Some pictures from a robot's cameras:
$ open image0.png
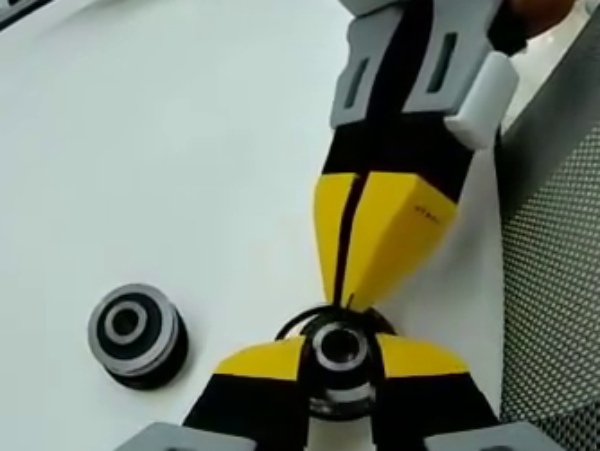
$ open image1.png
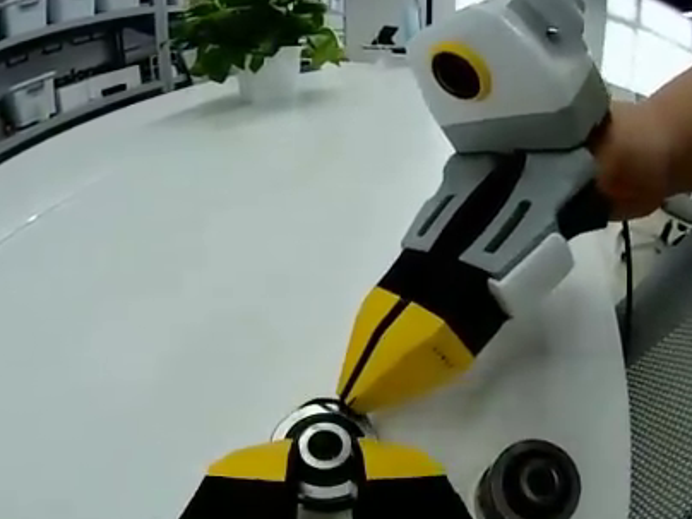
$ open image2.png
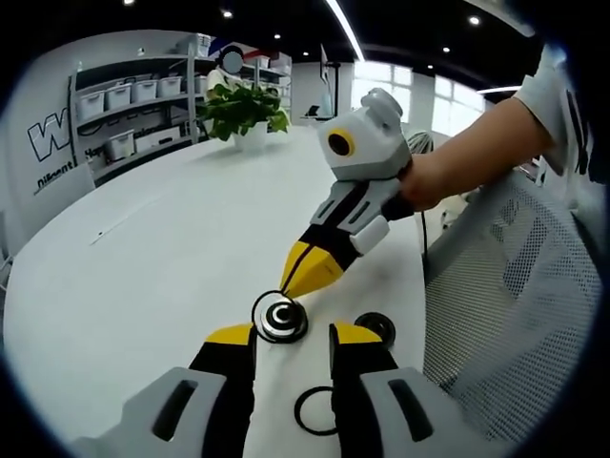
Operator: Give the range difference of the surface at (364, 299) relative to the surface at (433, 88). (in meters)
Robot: -3.12
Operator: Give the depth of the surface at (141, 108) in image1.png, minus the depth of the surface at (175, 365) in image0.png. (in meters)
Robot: 0.72
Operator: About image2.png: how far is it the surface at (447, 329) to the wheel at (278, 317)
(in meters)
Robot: 0.19
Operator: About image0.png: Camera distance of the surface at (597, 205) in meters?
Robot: 0.14
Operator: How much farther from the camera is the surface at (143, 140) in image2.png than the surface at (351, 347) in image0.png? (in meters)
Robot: 1.48
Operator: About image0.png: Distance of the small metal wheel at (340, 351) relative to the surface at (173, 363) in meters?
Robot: 0.07
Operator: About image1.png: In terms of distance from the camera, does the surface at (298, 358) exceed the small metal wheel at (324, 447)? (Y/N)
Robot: Y
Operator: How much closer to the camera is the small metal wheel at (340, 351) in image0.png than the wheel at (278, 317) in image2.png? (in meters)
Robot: 0.03
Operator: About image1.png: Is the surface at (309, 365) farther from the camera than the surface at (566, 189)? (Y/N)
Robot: Y
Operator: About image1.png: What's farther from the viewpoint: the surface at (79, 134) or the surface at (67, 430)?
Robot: surface at (79, 134)
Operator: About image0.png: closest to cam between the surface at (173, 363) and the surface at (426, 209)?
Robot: surface at (426, 209)
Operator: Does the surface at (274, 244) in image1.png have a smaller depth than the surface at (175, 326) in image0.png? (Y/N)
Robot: N
